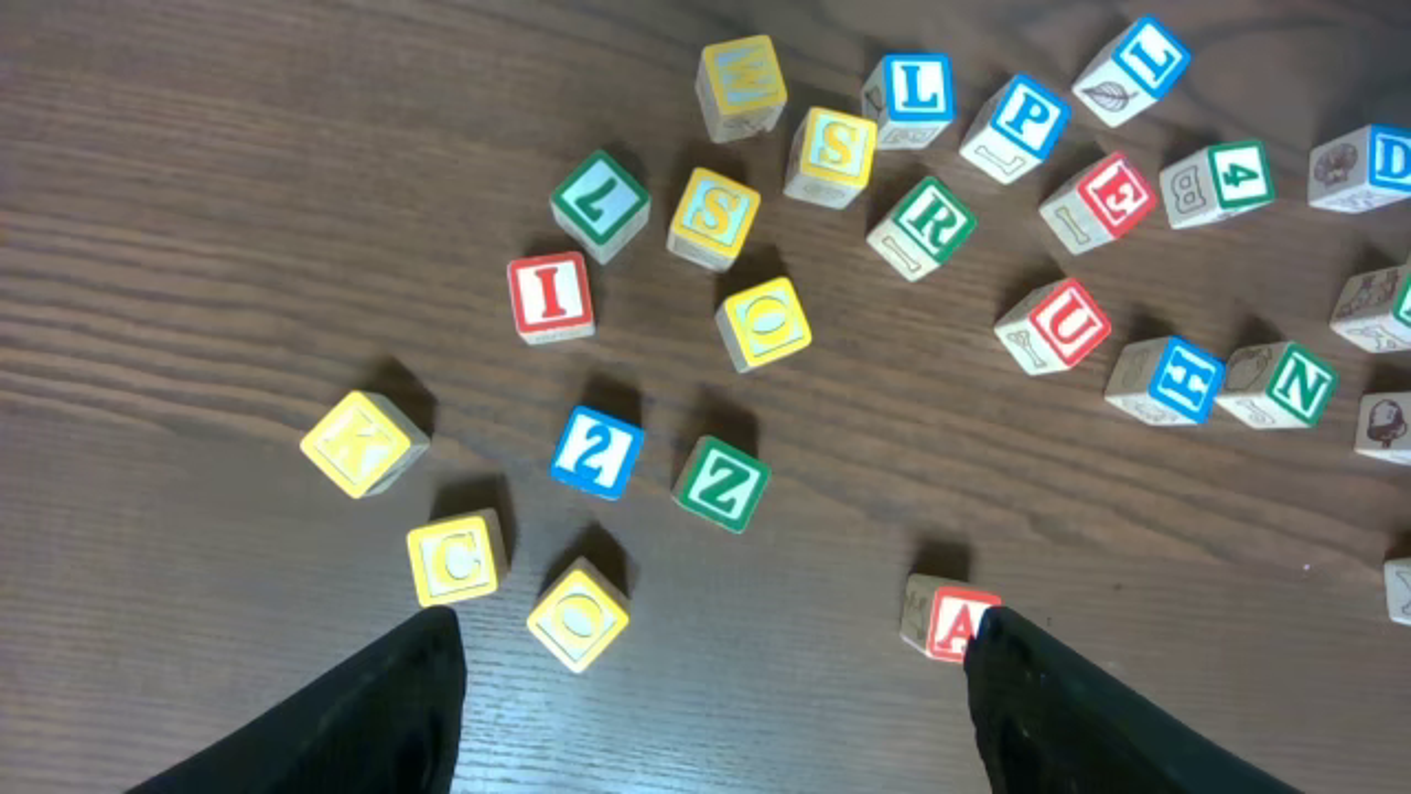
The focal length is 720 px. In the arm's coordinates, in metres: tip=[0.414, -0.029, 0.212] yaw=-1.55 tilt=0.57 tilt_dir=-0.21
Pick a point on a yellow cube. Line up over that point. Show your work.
Yellow cube: at (580, 614)
Spot straight below the gripper: (634, 521)
Gap right in the picture ≈ -0.021 m
Gap up in the picture ≈ -0.034 m
Picture right, in the arm's axes = (cos(yaw), sin(yaw)) = (cos(-1.55), sin(-1.55)) = (0.021, -1.000)
Picture up, in the arm's axes = (-sin(yaw), cos(yaw)) = (1.000, 0.021)
Move = gap right · picture right + gap up · picture up = -0.021 · (0.021, -1.000) + (-0.034) · (1.000, 0.021) = (-0.034, 0.020) m
New position = tip + move = (0.414, -0.029) + (-0.034, 0.020) = (0.380, -0.009) m
Distance to move = √((-0.034)² + 0.020²) = 0.039 m
Already lined up (within 0.02 m)? 0.039 ≥ 0.02, so no
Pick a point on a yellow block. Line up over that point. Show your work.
Yellow block: at (457, 543)
Spot straight below the gripper: (634, 521)
Gap right in the picture ≈ -0.068 m
Gap up in the picture ≈ -0.007 m
Picture right, in the arm's axes = (cos(yaw), sin(yaw)) = (cos(-1.55), sin(-1.55)) = (0.021, -1.000)
Picture up, in the arm's axes = (-sin(yaw), cos(yaw)) = (1.000, 0.021)
Move = gap right · picture right + gap up · picture up = -0.068 · (0.021, -1.000) + (-0.007) · (1.000, 0.021) = (-0.008, 0.068) m
New position = tip + move = (0.414, -0.029) + (-0.008, 0.068) = (0.406, 0.039) m
Distance to move = √((-0.008)² + 0.068²) = 0.068 m
Already lined up (within 0.02 m)? 0.068 ≥ 0.02, so no
